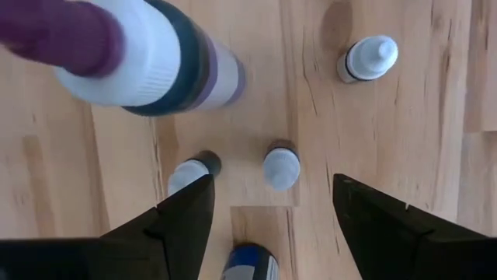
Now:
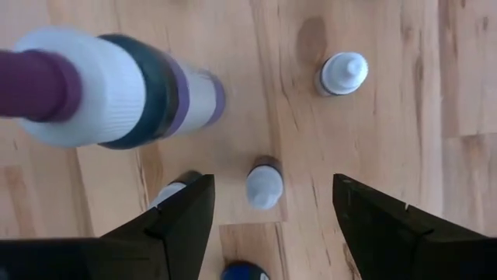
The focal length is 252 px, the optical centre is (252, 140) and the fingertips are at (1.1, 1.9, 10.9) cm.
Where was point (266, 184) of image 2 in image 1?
[284, 166]
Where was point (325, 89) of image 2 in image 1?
[350, 73]
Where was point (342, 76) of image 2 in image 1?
[372, 59]
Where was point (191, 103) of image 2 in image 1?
[218, 78]
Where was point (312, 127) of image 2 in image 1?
[332, 113]
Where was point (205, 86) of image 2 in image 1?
[230, 64]
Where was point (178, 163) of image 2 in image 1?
[194, 141]
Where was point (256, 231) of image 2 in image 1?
[267, 214]
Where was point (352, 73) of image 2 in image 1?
[382, 56]
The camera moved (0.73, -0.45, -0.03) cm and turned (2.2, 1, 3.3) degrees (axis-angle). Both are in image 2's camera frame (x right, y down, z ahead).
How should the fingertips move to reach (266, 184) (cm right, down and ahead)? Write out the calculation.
In image 1: (284, 166)
Lens distortion: small
With the camera's turn undone = (284, 166) rotated by (-2.2, -1, -3.3) degrees = (281, 174)
Parallax in x = 281 - 266 = 15 px
Pixels from centre = 281 - 252 = 29 px
Depth = (focal length * move right - pixels from centre * move ahead) / parallax = (252 * 0.73 - 29 * (-0.03)) / 15 = (183.96 - (-0.87)) / 15 = 184.83 / 15 = 12.3 cm
Right of the camera = (x - centre x) * depth / focal length = (266 - 252) * 12.3 / 252 = 0.7 cm
Down from the camera = (y - centre y) * depth / focal length = (184 - 140) * 12.3 / 252 = 2.1 cm
From the fingertips = (right, down, depth) - fingertips = (0.7, 2.1, 12.3) - (1.1, 1.9, 10.9) = (-0.4, 0.2, 1.4) cm
Is that point where the fingertips would close? maybe
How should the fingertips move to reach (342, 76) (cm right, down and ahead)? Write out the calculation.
In image 1: (372, 59)
Lens distortion: small
With the camera's turn undone = (372, 59) rotated by (-2.2, -1, -3.3) degrees = (361, 64)
Parallax in x = 361 - 342 = 19 px
Pixels from centre = 361 - 252 = 109 px
Depth = (focal length * move right - pixels from centre * move ahead) / parallax = (252 * 0.73 - 109 * (-0.03)) / 19 = (183.96 - (-3.27)) / 19 = 187.23 / 19 = 9.9 cm
Right of the camera = (x - centre x) * depth / focal length = (342 - 252) * 9.9 / 252 = 3.5 cm
Down from the camera = (y - centre y) * depth / focal length = (76 - 140) * 9.9 / 252 = -2.5 cm
From the fingertips = (right, down, depth) - fingertips = (3.5, -2.5, 9.9) - (1.1, 1.9, 10.9) = (2.4, -4.4, -1.0) cm
Is that point where the fingertips would close? no
